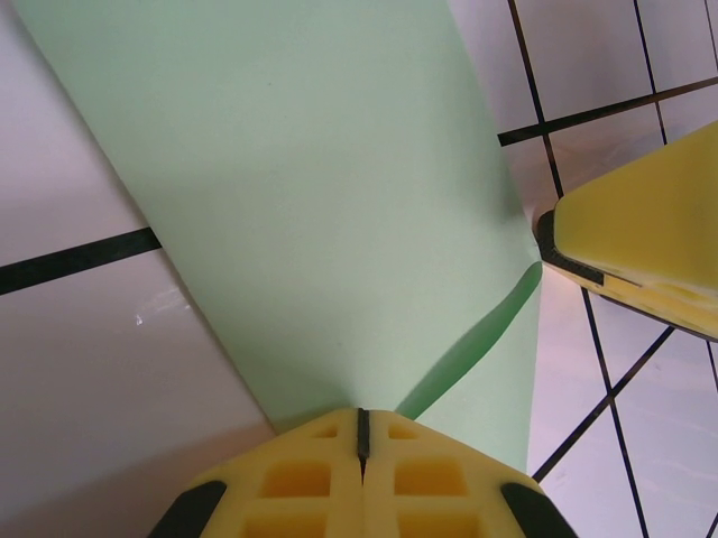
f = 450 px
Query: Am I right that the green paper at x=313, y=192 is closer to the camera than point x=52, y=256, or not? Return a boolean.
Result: False
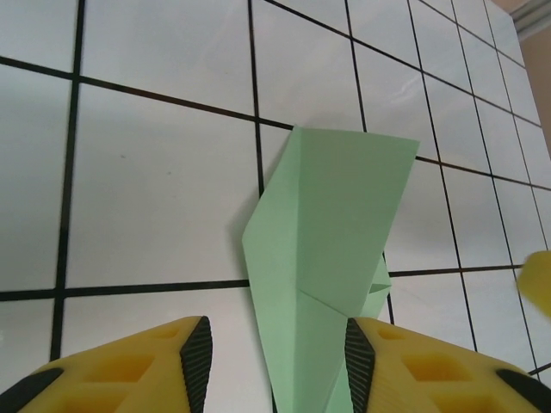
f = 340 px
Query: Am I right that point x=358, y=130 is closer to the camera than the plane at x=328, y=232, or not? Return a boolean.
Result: False
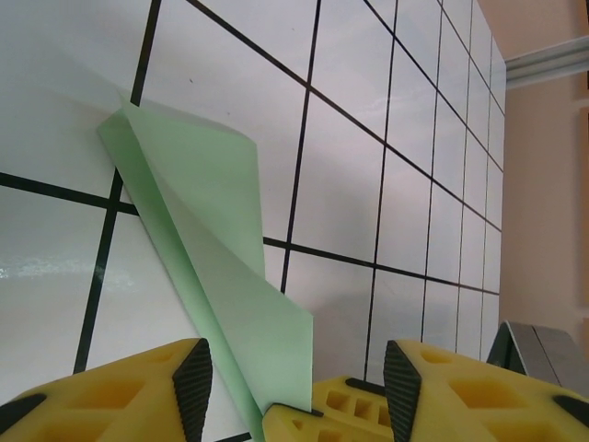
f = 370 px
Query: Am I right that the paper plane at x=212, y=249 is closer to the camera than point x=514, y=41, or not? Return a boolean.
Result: True
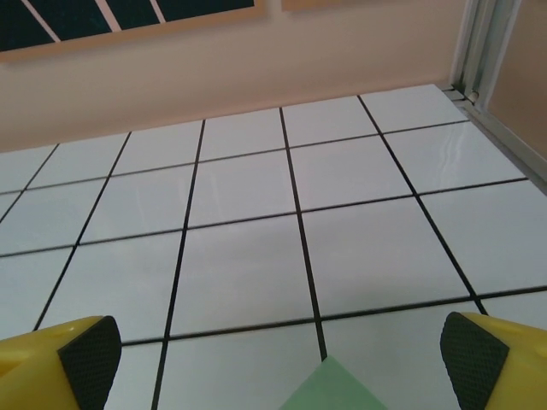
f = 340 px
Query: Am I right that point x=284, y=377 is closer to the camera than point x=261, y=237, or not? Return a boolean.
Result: True
